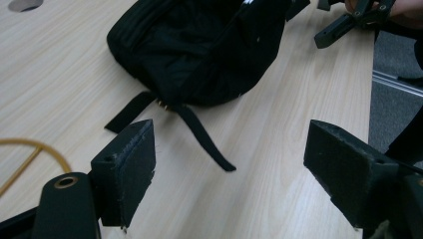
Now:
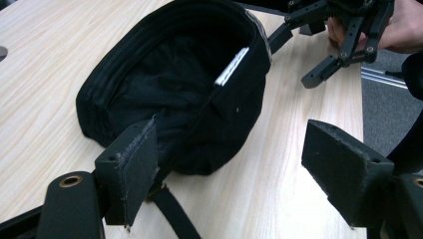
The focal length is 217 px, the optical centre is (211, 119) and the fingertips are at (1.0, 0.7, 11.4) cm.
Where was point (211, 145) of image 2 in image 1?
[232, 69]
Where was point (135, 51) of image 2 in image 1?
[163, 2]
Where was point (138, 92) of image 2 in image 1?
[162, 41]
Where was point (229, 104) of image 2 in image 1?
[252, 26]
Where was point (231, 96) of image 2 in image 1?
[255, 19]
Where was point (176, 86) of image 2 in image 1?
[196, 39]
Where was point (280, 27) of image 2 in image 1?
out of view
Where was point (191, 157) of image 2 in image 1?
[213, 77]
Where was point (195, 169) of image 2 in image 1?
[213, 96]
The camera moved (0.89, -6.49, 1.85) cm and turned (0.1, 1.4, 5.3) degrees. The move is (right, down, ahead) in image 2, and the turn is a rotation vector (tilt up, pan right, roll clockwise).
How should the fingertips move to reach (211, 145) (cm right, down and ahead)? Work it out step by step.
Match in image 1: (232, 69)
Lens distortion: small
With the camera's turn undone = (232, 69) rotated by (-0.1, -1.4, -5.3) degrees = (222, 68)
Shift in y = 68 − 145 = -77 px
Pixels from centre = 68 − 119 = -51 px
Depth = (focal length × move down − pixels from centre × move ahead) / shift = (217 × (-6.49) − (-51) × 1.85) / (-77) = (-1408.33 − (-94.35)) / (-77) = -1313.98 / (-77) = 17.1 cm
Right of the camera = (x − centre x) × depth / focal length = (211 − 211) × 17.1 / 217 = 0.0 cm
Down from the camera = (y − centre y) × depth / focal length = (145 − 119) × 17.1 / 217 = 2.0 cm
From the fingertips = (right, down, depth) − fingertips = (0.0, 2.0, 17.1) − (1.0, 0.7, 11.4) = (-1.0, 1.3, 5.7) cm
Between the fingers? no
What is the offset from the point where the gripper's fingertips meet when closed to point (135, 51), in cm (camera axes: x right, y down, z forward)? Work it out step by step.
Match in image 1: (163, 2)
Lens distortion: small
With the camera's turn undone = (163, 2) rotated by (-0.1, -1.4, -5.3) degrees = (147, 7)
Shift in y = 7 − 51 = -44 px
Pixels from centre = 7 − 119 = -112 px
Depth = (focal length × move down − pixels from centre × move ahead) / shift = (217 × (-6.49) − (-112) × 1.85) / (-44) = (-1408.33 − (-207.2)) / (-44) = -1201.13 / (-44) = 27.3 cm
Right of the camera ≈ -9.7 cm
Down from the camera ≈ -8.7 cm
From the fingertips = (right, down, depth) − fingertips = (-9.7, -8.7, 27.3) − (1.0, 0.7, 11.4) = (-10.7, -9.4, 15.9) cm
Between the fingers? no
